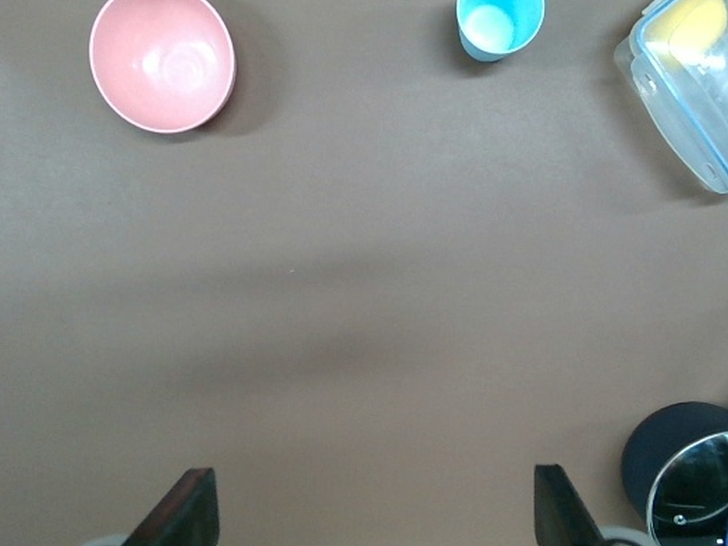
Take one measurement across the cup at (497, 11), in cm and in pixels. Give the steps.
Actual span: about 8.2 cm
Endpoints: (457, 11), (543, 11)
Span in the image = 543 - 457 = 86 px
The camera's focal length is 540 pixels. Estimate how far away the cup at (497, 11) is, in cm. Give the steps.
Distance = focal length * actual span / span in the image = 540 * 8.2 / 86 = 51.5 cm
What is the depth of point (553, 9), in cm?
54.1
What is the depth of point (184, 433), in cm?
62.1
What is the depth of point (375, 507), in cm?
63.6
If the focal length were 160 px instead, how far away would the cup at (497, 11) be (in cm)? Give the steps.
Distance = focal length * actual span / span in the image = 160 * 8.2 / 86 = 15.3 cm
